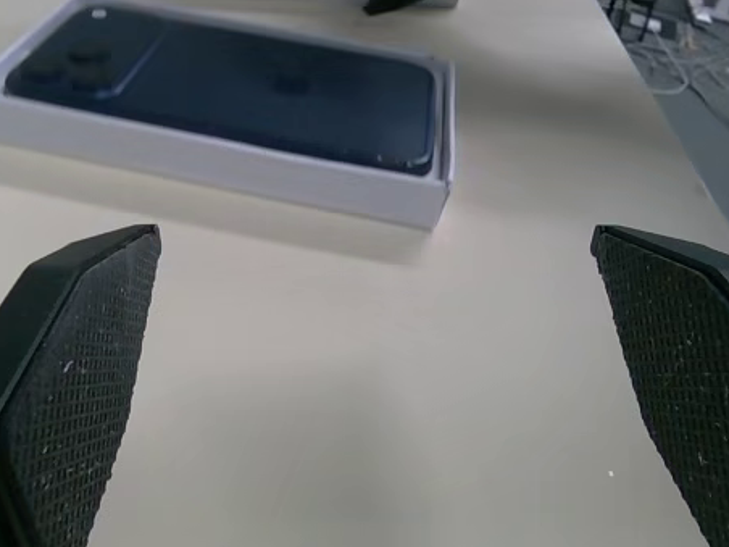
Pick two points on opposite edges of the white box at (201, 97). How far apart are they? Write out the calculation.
Real size ≈ 16.9 cm
Endpoints: (0, 57), (453, 149)
Size in the image = √((453 - 0)² + (149 - 57)²) = 462 px
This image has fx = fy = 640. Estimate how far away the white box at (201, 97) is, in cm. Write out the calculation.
Distance from the camera = focal length × real size / size in the image = 640 × 16.9 / 462 = 23.4 cm
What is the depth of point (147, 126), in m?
0.213
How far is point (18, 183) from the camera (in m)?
0.221
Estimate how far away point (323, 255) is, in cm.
21.3
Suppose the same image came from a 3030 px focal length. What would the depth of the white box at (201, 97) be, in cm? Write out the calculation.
Distance from the camera = focal length × real size / size in the image = 3030 × 16.9 / 462 = 110.8 cm
